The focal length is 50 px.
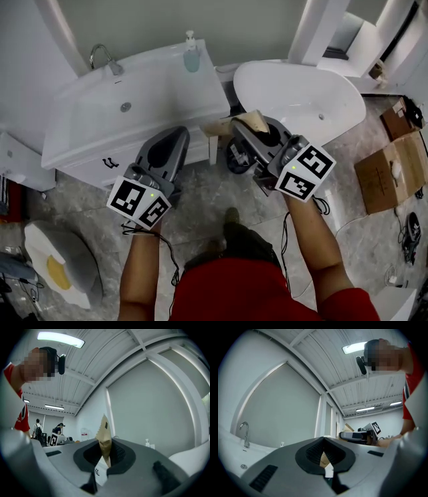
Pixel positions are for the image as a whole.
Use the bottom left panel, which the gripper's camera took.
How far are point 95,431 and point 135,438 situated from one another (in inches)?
41.40

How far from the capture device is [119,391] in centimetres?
120.8

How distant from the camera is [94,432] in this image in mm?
1433

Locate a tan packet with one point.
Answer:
[104, 435]

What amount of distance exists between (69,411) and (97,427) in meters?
3.44

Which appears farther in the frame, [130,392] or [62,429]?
[62,429]

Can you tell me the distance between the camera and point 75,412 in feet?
12.14

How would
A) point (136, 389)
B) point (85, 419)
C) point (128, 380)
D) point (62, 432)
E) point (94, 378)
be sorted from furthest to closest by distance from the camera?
point (62, 432)
point (85, 419)
point (94, 378)
point (128, 380)
point (136, 389)

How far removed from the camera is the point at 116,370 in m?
1.15

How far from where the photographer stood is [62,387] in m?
1.51

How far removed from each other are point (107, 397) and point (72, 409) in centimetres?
320.9

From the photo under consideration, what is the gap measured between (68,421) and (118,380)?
4.44 m

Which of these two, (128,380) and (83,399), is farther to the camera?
(83,399)

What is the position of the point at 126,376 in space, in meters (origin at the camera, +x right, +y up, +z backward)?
(0.559, 0.978, -1.095)

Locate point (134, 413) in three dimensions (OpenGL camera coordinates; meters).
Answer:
(0.555, -0.020, -0.857)

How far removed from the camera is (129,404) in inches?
37.84

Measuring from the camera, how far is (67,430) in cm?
323.4

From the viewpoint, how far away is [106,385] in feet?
4.98
